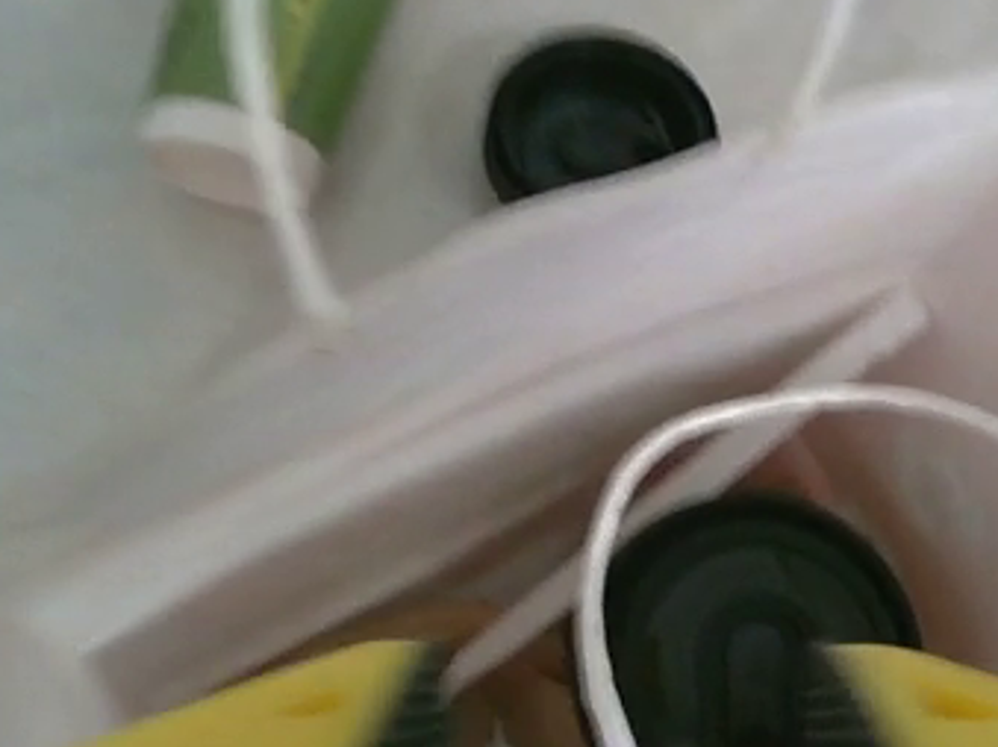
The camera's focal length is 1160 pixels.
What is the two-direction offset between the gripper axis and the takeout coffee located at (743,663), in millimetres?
29 mm right, then 137 mm down
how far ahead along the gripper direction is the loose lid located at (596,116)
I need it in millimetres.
371 mm
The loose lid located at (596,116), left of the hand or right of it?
Left
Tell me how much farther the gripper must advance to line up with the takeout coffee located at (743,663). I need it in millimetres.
142 mm
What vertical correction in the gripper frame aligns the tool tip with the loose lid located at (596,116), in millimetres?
75 mm down
